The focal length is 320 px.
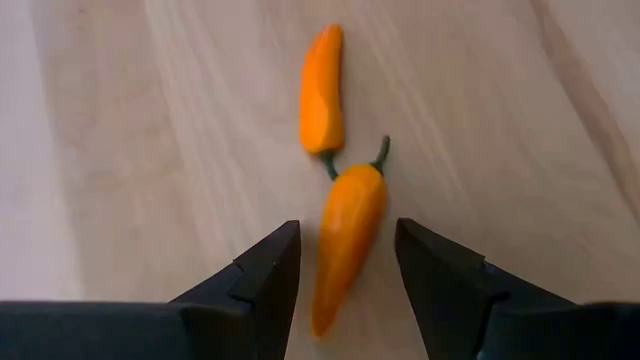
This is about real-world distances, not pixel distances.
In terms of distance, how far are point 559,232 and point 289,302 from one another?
89 millimetres

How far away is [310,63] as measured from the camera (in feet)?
0.39

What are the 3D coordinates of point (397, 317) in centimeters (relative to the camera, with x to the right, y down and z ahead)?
(2.4, 4.3, 10.4)

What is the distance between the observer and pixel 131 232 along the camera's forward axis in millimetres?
116

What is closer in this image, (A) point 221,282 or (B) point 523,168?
(A) point 221,282

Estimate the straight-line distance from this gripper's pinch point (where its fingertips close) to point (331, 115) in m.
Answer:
0.04

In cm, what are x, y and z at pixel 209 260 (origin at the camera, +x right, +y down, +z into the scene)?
(-3.9, 2.7, 11.2)

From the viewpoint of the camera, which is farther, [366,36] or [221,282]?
[366,36]

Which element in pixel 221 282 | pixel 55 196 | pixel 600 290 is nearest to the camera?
pixel 221 282

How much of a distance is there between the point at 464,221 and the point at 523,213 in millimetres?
19

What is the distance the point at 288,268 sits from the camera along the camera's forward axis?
0.08 m

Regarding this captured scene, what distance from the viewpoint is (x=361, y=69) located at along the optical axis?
0.12 meters

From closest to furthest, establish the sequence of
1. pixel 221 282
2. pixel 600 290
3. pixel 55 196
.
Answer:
pixel 221 282 < pixel 600 290 < pixel 55 196

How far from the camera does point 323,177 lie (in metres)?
0.11

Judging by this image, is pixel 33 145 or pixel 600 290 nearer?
pixel 600 290

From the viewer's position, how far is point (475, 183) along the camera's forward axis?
0.11 m

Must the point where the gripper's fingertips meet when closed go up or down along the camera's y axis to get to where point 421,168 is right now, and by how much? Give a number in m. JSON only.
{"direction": "up", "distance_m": 0.024}

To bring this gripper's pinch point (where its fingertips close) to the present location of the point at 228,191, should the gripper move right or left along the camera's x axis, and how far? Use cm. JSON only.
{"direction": "left", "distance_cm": 4.4}

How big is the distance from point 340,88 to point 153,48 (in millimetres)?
78

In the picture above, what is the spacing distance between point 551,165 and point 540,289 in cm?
6.5

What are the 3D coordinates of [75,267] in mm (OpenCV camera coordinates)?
(-89, 30, 115)

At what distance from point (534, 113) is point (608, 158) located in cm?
2.7

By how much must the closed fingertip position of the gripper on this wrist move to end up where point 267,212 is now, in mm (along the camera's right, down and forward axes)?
(-29, -9, 4)

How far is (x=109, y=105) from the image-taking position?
4.98 inches

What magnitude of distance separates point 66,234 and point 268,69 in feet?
0.32

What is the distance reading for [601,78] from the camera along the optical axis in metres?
0.11

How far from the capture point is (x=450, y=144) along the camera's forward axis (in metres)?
0.11
